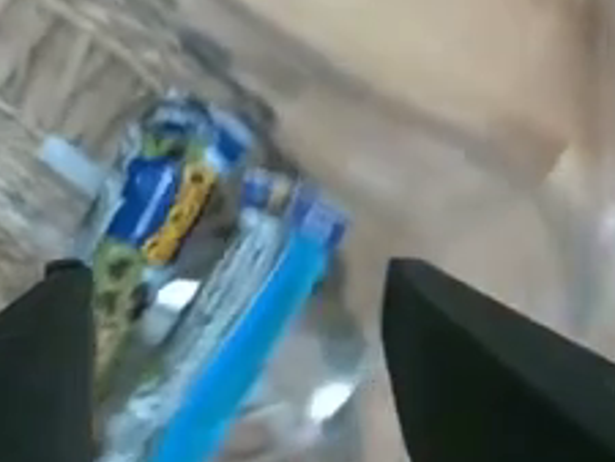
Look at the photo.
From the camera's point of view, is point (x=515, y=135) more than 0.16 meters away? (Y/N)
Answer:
Y
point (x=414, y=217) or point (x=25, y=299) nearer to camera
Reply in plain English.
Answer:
Closer: point (x=25, y=299)
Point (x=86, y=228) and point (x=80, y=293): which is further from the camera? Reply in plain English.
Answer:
That would be point (x=86, y=228).
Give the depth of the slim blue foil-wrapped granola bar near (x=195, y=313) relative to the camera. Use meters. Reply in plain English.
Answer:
Close to 0.264 meters.
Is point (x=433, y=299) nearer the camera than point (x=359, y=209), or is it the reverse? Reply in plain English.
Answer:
Point (x=433, y=299) is in front.
